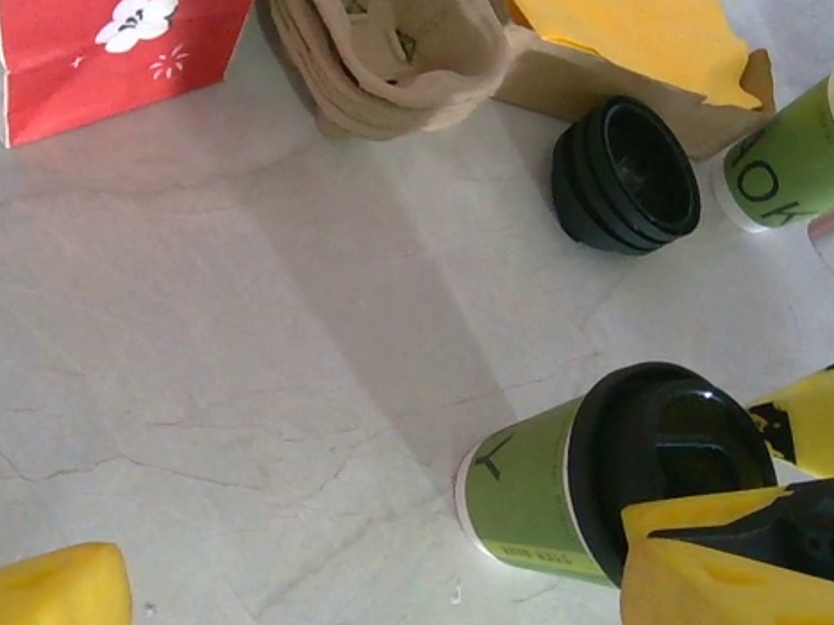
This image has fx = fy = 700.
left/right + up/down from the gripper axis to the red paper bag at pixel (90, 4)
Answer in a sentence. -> To line the gripper up with the red paper bag at pixel (90, 4) in its own frame, it should move 9.9 cm left and 6.3 cm up.
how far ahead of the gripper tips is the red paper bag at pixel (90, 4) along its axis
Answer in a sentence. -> To be level with the red paper bag at pixel (90, 4), the gripper must still advance 20.4 cm.
